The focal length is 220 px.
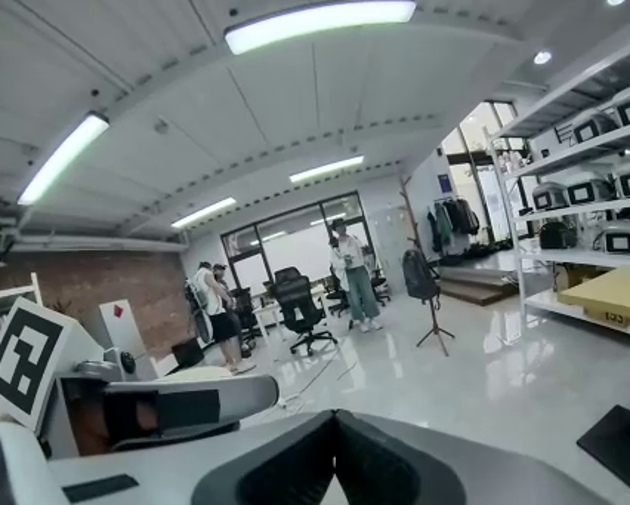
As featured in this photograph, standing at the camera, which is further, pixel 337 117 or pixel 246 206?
pixel 246 206

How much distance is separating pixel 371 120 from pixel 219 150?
2.114 meters

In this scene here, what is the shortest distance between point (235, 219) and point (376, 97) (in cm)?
350.1

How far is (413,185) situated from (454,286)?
2715 mm

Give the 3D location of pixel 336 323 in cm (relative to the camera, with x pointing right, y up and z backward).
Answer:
(37.1, -124.6, -378.9)

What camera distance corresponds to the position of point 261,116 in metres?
2.469

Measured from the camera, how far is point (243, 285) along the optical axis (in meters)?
4.642

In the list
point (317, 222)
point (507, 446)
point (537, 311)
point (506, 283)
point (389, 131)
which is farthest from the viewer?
point (317, 222)

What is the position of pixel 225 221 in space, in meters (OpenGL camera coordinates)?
(-1.921, 0.707, -4.810)

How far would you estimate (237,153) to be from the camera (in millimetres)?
3044

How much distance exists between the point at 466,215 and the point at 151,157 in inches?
224.43

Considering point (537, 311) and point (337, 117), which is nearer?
point (537, 311)

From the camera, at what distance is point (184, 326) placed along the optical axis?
442.2cm

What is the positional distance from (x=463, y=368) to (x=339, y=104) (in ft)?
10.149

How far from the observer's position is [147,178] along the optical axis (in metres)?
2.703

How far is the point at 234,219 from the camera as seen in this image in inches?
189.36

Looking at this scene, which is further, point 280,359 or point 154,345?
point 154,345

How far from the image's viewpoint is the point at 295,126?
2858 millimetres

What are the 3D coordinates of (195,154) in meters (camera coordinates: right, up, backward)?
(-1.503, 1.283, -2.719)

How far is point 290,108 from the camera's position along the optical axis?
248.4 cm

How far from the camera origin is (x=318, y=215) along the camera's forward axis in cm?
475.7

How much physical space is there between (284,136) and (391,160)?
105.83 inches

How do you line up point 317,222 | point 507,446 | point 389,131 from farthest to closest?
point 317,222
point 389,131
point 507,446
